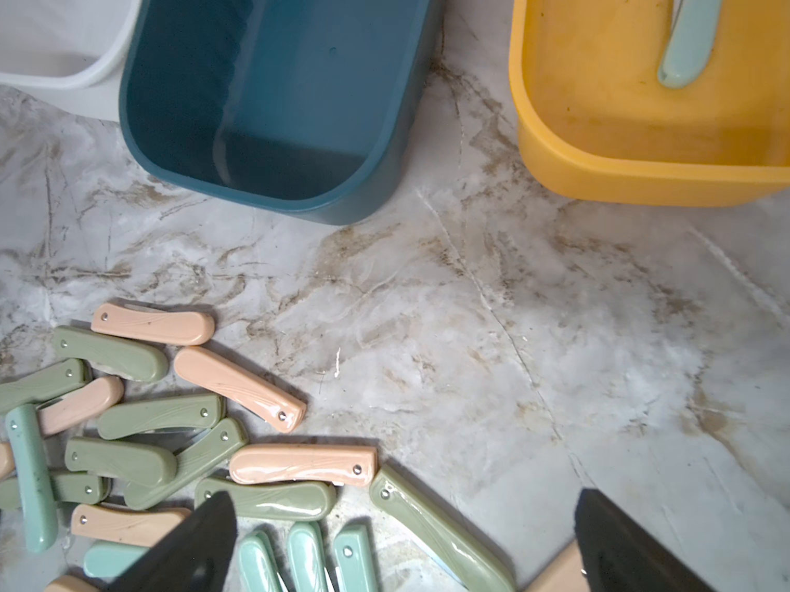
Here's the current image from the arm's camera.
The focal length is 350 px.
[request] What is the separation between the fingertips and the yellow box @ [619, 178]?
[reply] 14.5 cm
[request] How far should I advance the hand so its fingertips are level with the dark blue box @ [261, 199]?
[reply] 11.5 cm
[request] Could you work out how far sideways the hand needs to shift to line up with the dark blue box @ [261, 199]?
[reply] Left: 7.4 cm
